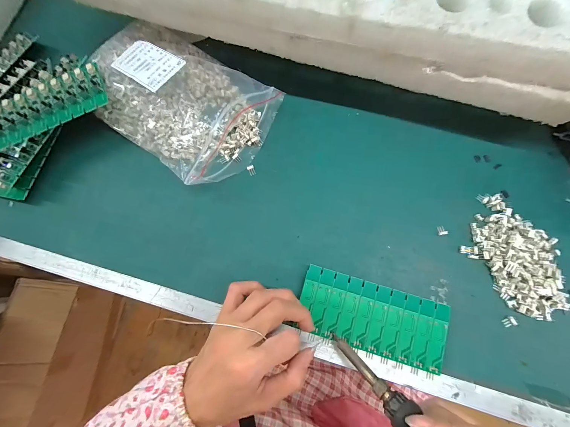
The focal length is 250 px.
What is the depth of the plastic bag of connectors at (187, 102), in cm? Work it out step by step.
Edge pixels: (90, 57), (259, 150)
Actual span ≈ 22.8 cm
Span in pixels = √((259 − 90)² + (150 − 57)²) = 193 px
Depth = focal length × actual span ÷ span in pixels = 250 × 22.8 ÷ 193 = 29.5 cm
